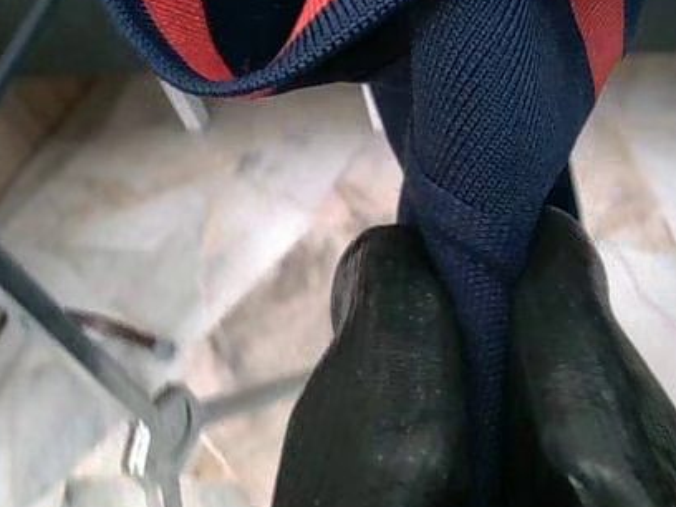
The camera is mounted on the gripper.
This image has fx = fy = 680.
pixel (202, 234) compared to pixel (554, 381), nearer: pixel (554, 381)
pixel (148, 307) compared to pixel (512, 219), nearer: pixel (512, 219)
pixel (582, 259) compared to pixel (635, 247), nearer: pixel (582, 259)
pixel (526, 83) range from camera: 66 mm
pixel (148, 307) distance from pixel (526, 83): 1040 mm
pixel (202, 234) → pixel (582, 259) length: 1084 mm
